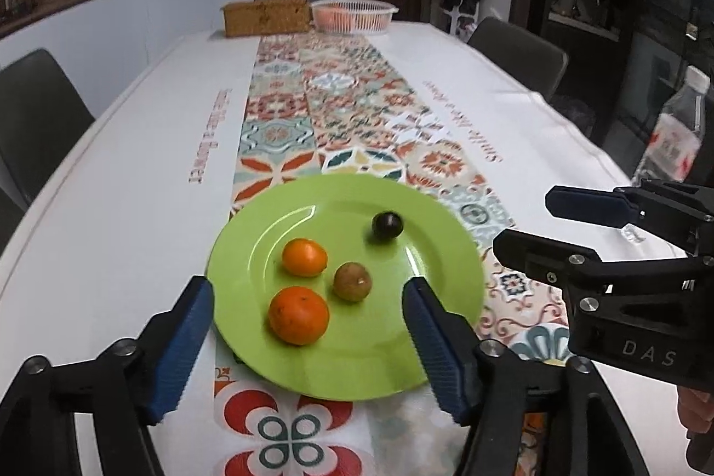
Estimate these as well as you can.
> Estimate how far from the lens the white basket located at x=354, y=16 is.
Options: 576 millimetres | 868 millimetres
868 millimetres
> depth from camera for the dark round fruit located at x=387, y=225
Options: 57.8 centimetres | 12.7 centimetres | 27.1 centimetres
27.1 centimetres
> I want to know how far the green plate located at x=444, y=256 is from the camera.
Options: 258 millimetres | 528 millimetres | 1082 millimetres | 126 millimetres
258 millimetres
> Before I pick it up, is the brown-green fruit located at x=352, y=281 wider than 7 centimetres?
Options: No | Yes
No
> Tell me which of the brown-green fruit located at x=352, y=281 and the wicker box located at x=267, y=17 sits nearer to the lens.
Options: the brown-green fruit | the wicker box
the brown-green fruit
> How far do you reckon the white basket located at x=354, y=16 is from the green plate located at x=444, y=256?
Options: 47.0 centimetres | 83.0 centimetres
83.0 centimetres
